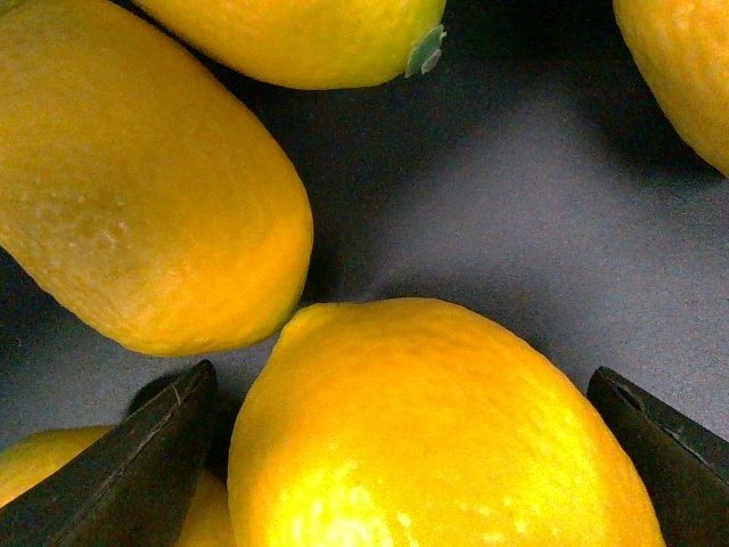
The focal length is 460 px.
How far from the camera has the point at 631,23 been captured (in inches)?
3.08

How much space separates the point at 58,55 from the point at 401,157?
0.243ft

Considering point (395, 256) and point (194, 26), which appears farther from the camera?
point (395, 256)

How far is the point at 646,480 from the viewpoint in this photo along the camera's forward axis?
82mm

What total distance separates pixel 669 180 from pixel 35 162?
132 millimetres

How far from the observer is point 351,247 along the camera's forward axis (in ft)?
0.390

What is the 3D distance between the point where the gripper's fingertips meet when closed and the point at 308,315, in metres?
0.028

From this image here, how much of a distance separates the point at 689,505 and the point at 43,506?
3.82 inches

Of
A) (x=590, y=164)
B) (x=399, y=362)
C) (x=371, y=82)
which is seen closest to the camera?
(x=399, y=362)

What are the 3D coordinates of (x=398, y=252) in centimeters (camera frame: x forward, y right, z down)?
(11.7, 0.8, -0.7)

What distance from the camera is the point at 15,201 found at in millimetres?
73

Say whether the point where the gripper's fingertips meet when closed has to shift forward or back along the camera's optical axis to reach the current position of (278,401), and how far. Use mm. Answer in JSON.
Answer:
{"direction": "back", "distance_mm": 29}

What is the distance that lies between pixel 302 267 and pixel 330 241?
30 mm

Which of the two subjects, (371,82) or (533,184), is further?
(533,184)

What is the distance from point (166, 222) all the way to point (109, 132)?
0.055 ft

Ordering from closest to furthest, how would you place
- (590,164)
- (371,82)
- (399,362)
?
(399,362)
(371,82)
(590,164)

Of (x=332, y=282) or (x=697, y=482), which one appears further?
(x=332, y=282)

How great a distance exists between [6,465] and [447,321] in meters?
0.097

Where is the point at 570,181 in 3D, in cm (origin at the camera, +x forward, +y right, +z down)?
(11.2, 5.1, -2.4)

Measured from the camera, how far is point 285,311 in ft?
0.300

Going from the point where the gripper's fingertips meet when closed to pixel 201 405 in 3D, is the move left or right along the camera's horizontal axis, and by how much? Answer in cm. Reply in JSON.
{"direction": "left", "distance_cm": 4.1}

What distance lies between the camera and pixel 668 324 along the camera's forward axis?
0.110 metres

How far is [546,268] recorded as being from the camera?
113 mm

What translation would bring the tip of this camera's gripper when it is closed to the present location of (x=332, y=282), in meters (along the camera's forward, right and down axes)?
(0.019, -0.017, -0.022)

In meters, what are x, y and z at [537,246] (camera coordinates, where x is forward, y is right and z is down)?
(0.113, 0.043, -0.008)

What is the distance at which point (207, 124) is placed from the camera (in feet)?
0.259

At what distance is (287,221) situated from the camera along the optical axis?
0.278 ft
